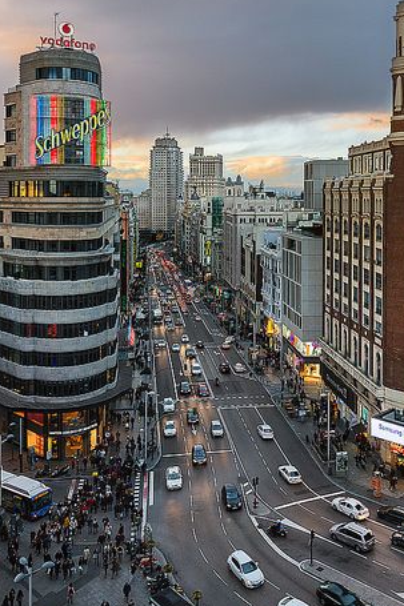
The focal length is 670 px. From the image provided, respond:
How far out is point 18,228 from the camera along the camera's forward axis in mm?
74524

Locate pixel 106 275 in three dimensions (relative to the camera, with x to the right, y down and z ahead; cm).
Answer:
(-1083, -311, 7725)

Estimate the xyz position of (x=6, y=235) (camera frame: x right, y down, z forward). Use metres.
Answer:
(-21.68, -7.46, 76.52)

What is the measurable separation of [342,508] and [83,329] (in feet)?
109

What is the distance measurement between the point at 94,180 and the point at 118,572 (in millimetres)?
44047

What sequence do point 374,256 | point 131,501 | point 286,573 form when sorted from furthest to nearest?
point 374,256, point 131,501, point 286,573

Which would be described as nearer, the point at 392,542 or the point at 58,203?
the point at 392,542

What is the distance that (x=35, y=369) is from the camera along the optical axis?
240ft

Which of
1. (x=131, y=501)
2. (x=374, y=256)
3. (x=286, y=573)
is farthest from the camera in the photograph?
(x=374, y=256)

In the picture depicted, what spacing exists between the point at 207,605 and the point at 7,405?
37.5 m

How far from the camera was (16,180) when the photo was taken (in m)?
76.6

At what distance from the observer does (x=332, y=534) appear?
51847 mm

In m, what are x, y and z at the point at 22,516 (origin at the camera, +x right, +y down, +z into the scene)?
(-15.22, 18.06, 56.82)

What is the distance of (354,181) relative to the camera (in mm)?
77290

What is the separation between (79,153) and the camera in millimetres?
76129

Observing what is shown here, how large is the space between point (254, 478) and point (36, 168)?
132ft

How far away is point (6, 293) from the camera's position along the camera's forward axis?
247 feet

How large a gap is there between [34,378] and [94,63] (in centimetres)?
3626

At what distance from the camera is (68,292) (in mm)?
72190

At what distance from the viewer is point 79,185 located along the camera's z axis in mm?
75334

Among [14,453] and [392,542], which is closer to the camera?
[392,542]

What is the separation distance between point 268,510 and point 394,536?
452 inches

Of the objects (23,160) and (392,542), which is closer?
(392,542)
